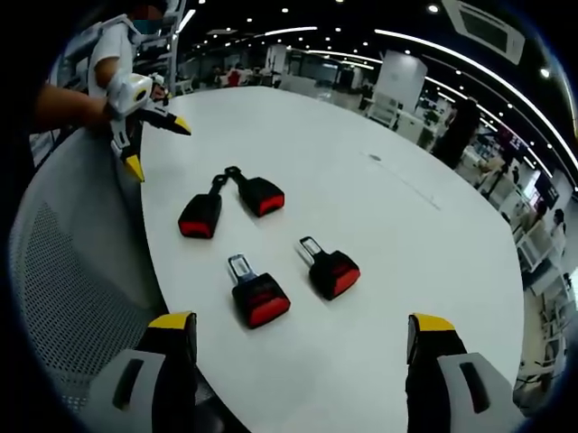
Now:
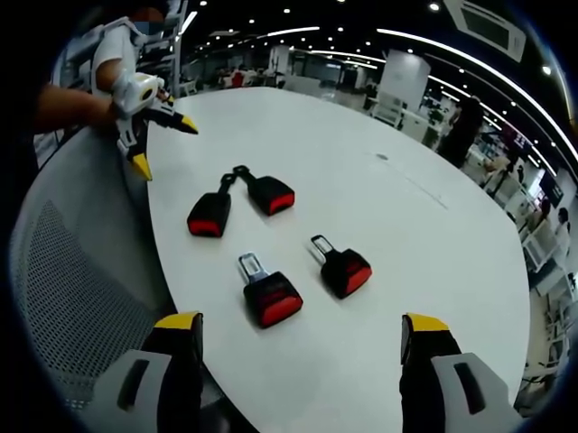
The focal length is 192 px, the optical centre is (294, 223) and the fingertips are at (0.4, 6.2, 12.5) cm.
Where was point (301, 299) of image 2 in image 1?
[288, 301]
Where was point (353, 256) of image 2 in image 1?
[341, 258]
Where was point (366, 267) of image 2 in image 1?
[354, 269]
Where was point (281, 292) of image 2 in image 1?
[268, 293]
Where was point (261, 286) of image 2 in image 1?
[249, 287]
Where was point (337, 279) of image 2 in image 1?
[324, 280]
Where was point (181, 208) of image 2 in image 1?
[173, 210]
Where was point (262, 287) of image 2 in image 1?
[250, 288]
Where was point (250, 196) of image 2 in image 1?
[241, 197]
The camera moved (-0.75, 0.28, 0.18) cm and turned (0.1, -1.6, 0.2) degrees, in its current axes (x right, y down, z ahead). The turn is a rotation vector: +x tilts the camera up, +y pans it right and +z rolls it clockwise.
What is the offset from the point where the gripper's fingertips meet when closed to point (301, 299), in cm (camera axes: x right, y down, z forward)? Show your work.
In image 1: (288, 301)
Lens distortion: small
Corrected for the turn = (288, 301) rotated by (-0.1, 1.6, -0.2) degrees = (294, 301)
Parallax in x = 294 - 301 = -7 px, too small to triangulate
Depth by eye ≈ 19.1 cm
Right of the camera ≈ 0.7 cm
Down from the camera ≈ 8.1 cm
Offset = (right, down, depth) - fingertips = (0.7, 8.1, 19.1) - (0.4, 6.2, 12.5) = (0.3, 1.9, 6.6) cm
Would the fingertips close on that exact spot? no
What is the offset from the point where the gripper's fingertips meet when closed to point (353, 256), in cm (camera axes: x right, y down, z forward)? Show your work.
In image 1: (341, 258)
Lens distortion: small
Corrected for the turn = (341, 258) rotated by (-0.1, 1.6, -0.2) degrees = (347, 258)
Parallax in x = 347 - 353 = -6 px, too small to triangulate
Depth by eye ≈ 22.1 cm
Right of the camera ≈ 7.1 cm
Down from the camera ≈ 4.0 cm
Offset = (right, down, depth) - fingertips = (7.1, 4.0, 22.1) - (0.4, 6.2, 12.5) = (6.7, -2.2, 9.6) cm
Would the fingertips close on that exact spot? no
